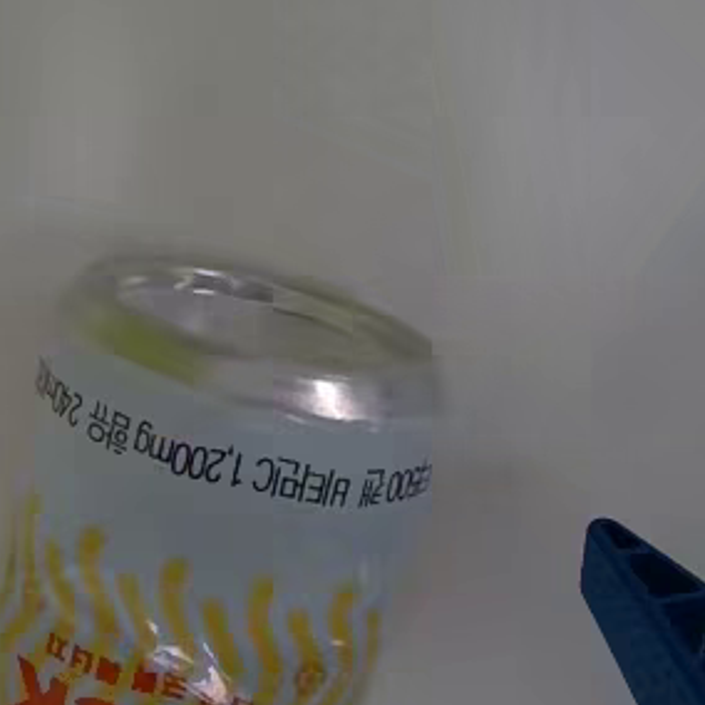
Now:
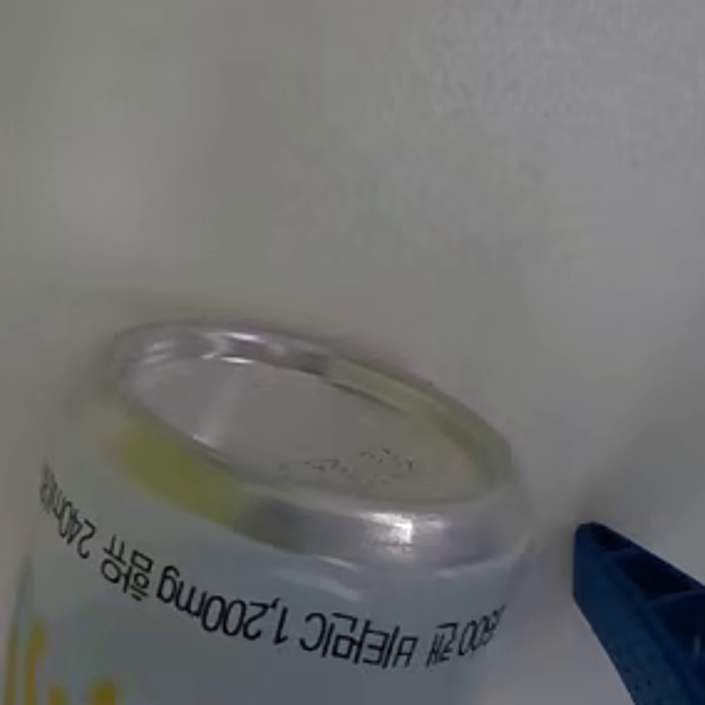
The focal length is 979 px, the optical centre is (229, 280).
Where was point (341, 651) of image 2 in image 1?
[286, 492]
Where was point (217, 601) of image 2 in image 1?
[183, 449]
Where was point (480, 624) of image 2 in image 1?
[405, 476]
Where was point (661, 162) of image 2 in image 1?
[559, 115]
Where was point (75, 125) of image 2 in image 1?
[59, 91]
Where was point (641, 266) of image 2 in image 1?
[547, 206]
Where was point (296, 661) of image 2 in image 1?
[249, 500]
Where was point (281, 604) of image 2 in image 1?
[236, 450]
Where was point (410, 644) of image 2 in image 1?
[344, 485]
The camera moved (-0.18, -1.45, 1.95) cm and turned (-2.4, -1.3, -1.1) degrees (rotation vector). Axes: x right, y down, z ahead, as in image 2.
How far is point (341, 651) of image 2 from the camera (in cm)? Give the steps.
Match in image 1: (286, 492)
Lens distortion: small
Without the rotation = (286, 492) rotated by (2.4, 1.3, 1.1) degrees = (304, 451)
Disparity in y = 451 - 651 = -200 px
Pixels from centre = 451 - 280 = 171 px
Depth = (focal length * move down - pixels from centre * move ahead) / disparity = (979 * (-1.45) - 171 * 1.95) / (-200) = (-1419.55 - 333.45) / (-200) = -1753 / (-200) = 8.8 cm
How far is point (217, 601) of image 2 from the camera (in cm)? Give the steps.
Match in image 1: (183, 449)
Lens distortion: small
Without the rotation = (183, 449) rotated by (2.4, 1.3, 1.1) degrees = (203, 406)
Disparity in y = 406 - 601 = -195 px
Pixels from centre = 406 - 280 = 126 px
Depth = (focal length * move down - pixels from centre * move ahead) / disparity = (979 * (-1.45) - 126 * 1.95) / (-195) = (-1419.55 - 245.7) / (-195) = -1665.25 / (-195) = 8.5 cm
